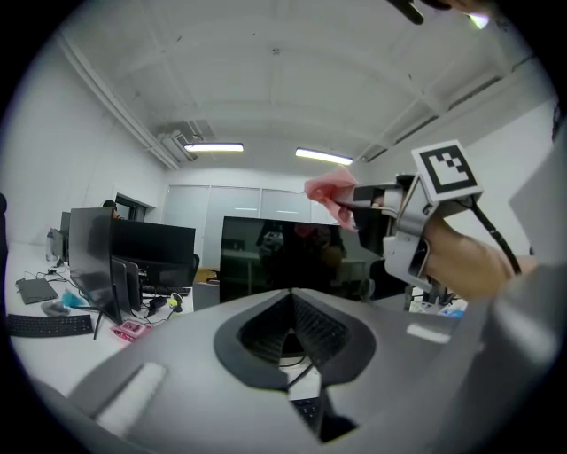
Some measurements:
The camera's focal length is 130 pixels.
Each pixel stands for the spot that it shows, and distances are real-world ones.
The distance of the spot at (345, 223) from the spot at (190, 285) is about 0.93 metres.
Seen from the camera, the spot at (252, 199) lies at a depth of 2.82 metres.
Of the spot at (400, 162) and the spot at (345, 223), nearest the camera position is the spot at (345, 223).
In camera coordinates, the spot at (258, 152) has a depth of 2.96 metres.
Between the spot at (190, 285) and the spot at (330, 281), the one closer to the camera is the spot at (330, 281).
